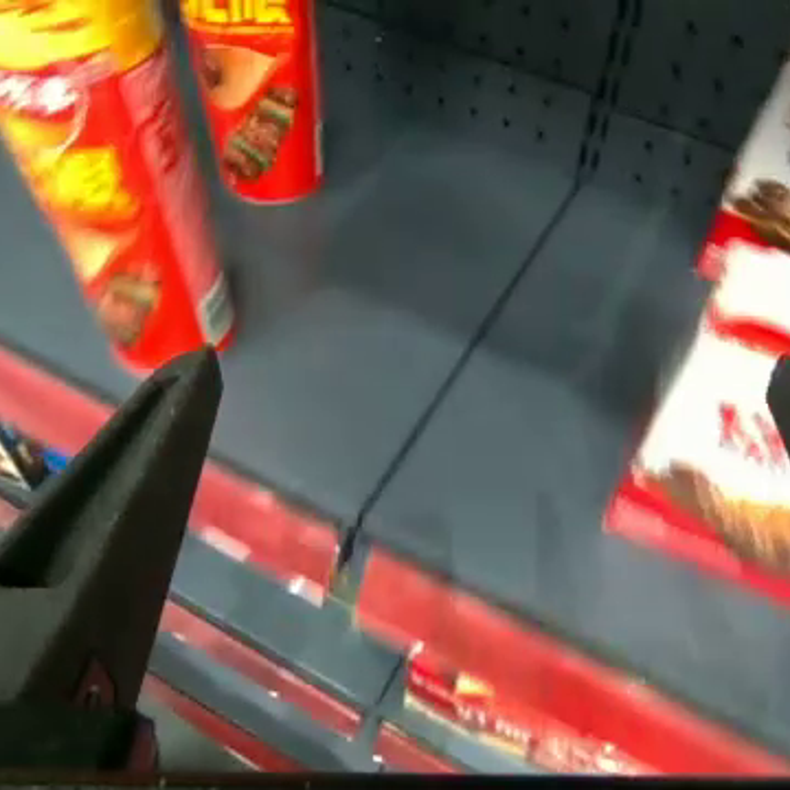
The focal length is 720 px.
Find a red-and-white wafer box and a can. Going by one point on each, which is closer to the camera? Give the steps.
Red-and-white wafer box: pixel (707, 501), depth ≈ 28.5 cm
Can: pixel (249, 34), depth ≈ 36.2 cm
Compare the depths: 28.5 < 36.2
Answer: red-and-white wafer box
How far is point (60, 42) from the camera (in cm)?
22.8
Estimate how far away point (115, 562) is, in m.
0.08
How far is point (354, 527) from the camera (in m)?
0.33
